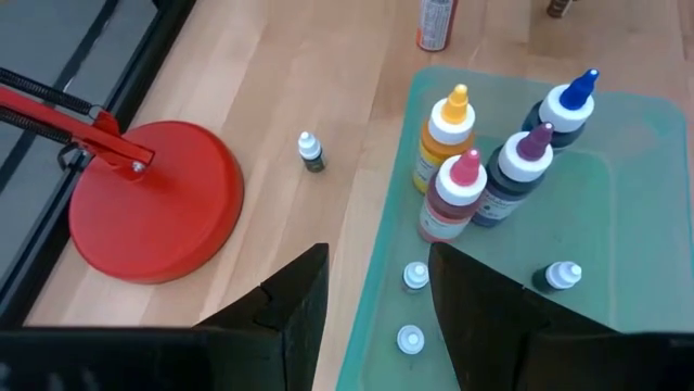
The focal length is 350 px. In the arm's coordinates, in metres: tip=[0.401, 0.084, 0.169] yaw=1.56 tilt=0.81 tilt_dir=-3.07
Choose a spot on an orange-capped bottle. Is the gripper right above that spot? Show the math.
Orange-capped bottle: pixel (447, 139)
Spot straight below the gripper: (384, 325)
Error right in the picture ≈ 0.044 m
Error up in the picture ≈ 0.098 m
Picture right, in the arm's axes = (cos(yaw), sin(yaw)) = (cos(1.56), sin(1.56)) = (0.011, 1.000)
Picture up, in the arm's axes = (-sin(yaw), cos(yaw)) = (-1.000, 0.011)
Move = error right · picture right + error up · picture up = 0.044 · (0.011, 1.000) + 0.098 · (-1.000, 0.011) = (-0.098, 0.045) m
Goal = tip + move = (0.401, 0.084) + (-0.098, 0.045) = (0.303, 0.129) m
Distance to move = √((-0.098)² + 0.045²) = 0.108 m
Lined up (within 0.02 m)? 0.108 ≥ 0.02, so no
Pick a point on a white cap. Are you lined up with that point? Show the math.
White cap: pixel (410, 336)
Spot straight below the gripper: (384, 325)
Error right in the picture ≈ 0.016 m
Error up in the picture ≈ -0.012 m
Picture right, in the arm's axes = (cos(yaw), sin(yaw)) = (cos(1.56), sin(1.56)) = (0.011, 1.000)
Picture up, in the arm's axes = (-sin(yaw), cos(yaw)) = (-1.000, 0.011)
Move = error right · picture right + error up · picture up = 0.016 · (0.011, 1.000) + (-0.012) · (-1.000, 0.011) = (0.012, 0.016) m
Goal = tip + move = (0.401, 0.084) + (0.012, 0.016) = (0.413, 0.100) m
Distance to move = √(0.012² + 0.016²) = 0.02000 m
Lined up (within 0.02 m)? 0.02000 ≥ 0.02, so no
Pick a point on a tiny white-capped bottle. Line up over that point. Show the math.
Tiny white-capped bottle: pixel (309, 144)
Spot straight below the gripper: (384, 325)
Error right in the picture ≈ -0.054 m
Error up in the picture ≈ 0.134 m
Picture right, in the arm's axes = (cos(yaw), sin(yaw)) = (cos(1.56), sin(1.56)) = (0.011, 1.000)
Picture up, in the arm's axes = (-sin(yaw), cos(yaw)) = (-1.000, 0.011)
Move = error right · picture right + error up · picture up = -0.054 · (0.011, 1.000) + 0.134 · (-1.000, 0.011) = (-0.135, -0.053) m
Goal = tip + move = (0.401, 0.084) + (-0.135, -0.053) = (0.266, 0.031) m
Distance to move = √((-0.135)² + (-0.053)²) = 0.145 m
Lined up before the move (within 0.02 m)? 0.145 ≥ 0.02, so no
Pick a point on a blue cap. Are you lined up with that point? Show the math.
Blue cap: pixel (575, 96)
Spot straight below the gripper: (384, 325)
Error right in the picture ≈ 0.120 m
Error up in the picture ≈ 0.114 m
Picture right, in the arm's axes = (cos(yaw), sin(yaw)) = (cos(1.56), sin(1.56)) = (0.011, 1.000)
Picture up, in the arm's axes = (-sin(yaw), cos(yaw)) = (-1.000, 0.011)
Move = error right · picture right + error up · picture up = 0.120 · (0.011, 1.000) + 0.114 · (-1.000, 0.011) = (-0.113, 0.121) m
Goal = tip + move = (0.401, 0.084) + (-0.113, 0.121) = (0.288, 0.205) m
Distance to move = √((-0.113)² + 0.121²) = 0.166 m
Lined up (within 0.02 m)? 0.166 ≥ 0.02, so no
